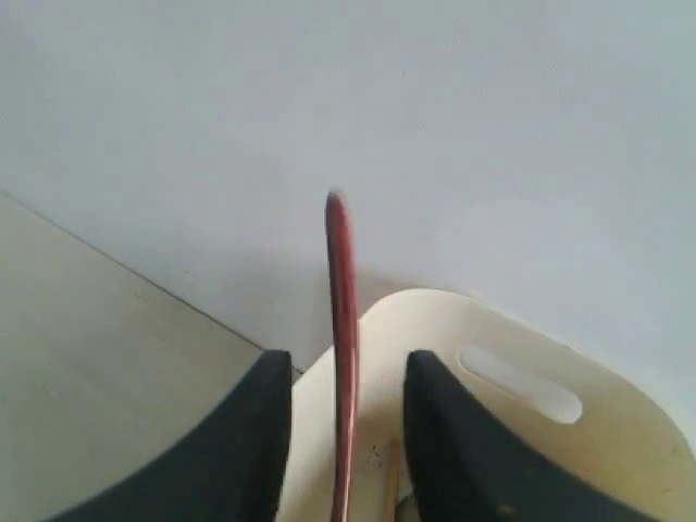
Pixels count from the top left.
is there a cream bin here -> yes
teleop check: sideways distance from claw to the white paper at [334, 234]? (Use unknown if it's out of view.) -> unknown
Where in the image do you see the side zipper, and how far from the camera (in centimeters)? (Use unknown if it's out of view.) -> unknown
